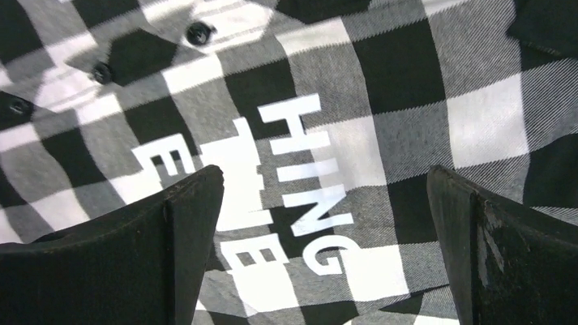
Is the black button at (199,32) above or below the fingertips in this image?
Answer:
above
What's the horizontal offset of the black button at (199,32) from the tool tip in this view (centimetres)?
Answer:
6.5 centimetres left
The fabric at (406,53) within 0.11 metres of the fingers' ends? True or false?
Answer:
true
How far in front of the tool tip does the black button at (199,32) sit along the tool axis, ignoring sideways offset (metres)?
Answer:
0.073 metres
